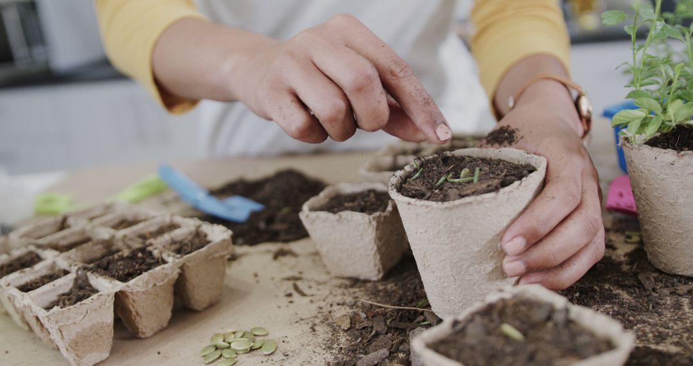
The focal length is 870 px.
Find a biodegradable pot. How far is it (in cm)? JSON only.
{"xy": [464, 234], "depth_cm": 43.1}
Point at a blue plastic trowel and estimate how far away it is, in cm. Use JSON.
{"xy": [206, 199], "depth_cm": 67.7}
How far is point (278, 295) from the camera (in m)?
0.54
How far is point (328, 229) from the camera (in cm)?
53.3
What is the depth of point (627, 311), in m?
0.46
